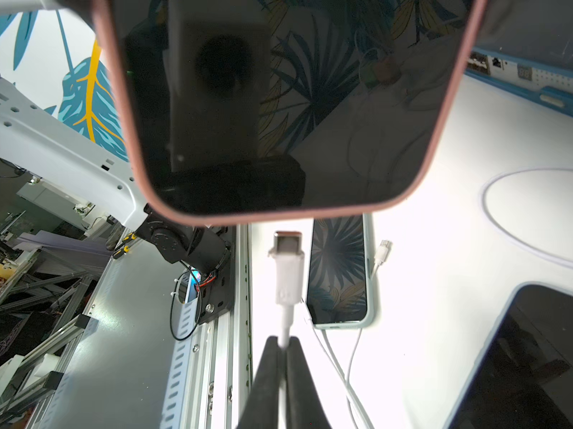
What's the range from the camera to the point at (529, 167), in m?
About 0.223 m.
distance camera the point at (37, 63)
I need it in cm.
About 47.4 cm.
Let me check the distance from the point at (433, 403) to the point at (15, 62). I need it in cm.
About 82.5 cm.
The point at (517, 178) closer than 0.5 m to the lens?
Yep.
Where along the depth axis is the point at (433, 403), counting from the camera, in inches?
About 6.9 in.
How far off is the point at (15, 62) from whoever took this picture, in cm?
About 47.0 cm.
